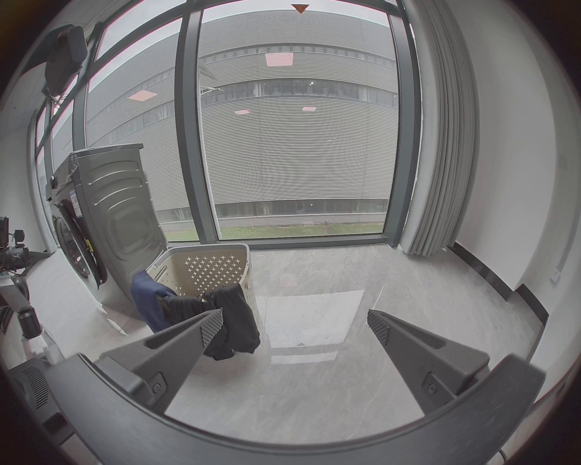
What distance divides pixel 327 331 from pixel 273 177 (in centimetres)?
95.0

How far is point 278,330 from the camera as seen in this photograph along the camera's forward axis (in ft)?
1.995

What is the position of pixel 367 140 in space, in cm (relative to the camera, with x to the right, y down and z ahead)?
(52.8, -63.7, 93.2)

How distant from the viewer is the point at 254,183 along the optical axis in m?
1.050

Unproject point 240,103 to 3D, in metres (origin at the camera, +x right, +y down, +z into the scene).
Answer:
(-0.317, -0.810, 0.799)

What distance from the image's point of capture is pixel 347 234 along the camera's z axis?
126.0cm

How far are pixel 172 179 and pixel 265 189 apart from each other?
0.715 m

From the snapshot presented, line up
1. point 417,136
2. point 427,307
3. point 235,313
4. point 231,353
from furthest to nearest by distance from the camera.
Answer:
point 417,136 > point 427,307 > point 231,353 > point 235,313

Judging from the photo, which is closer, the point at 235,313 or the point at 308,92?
the point at 235,313

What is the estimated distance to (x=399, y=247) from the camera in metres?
1.133

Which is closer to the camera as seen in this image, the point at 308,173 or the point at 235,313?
the point at 235,313

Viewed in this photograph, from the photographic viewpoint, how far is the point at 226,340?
38.9 centimetres

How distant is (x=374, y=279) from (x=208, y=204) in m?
1.231

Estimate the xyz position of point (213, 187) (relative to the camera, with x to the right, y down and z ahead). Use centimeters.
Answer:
(-55.4, -32.5, 104.3)

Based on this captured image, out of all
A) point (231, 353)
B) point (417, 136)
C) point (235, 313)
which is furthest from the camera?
point (417, 136)

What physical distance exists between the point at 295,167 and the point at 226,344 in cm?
101.6

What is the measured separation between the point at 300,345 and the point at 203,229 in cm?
92.6

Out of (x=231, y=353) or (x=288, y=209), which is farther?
(x=288, y=209)

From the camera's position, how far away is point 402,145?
2.904 feet

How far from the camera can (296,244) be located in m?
1.185

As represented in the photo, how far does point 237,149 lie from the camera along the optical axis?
937 millimetres

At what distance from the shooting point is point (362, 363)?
0.454m

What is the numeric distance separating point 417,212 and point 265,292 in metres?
1.105
